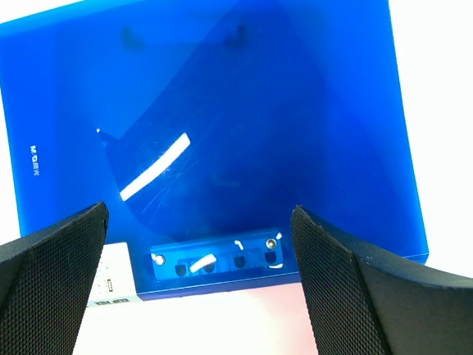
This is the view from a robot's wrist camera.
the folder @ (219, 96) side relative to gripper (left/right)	Right.
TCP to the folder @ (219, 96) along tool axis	12 cm.
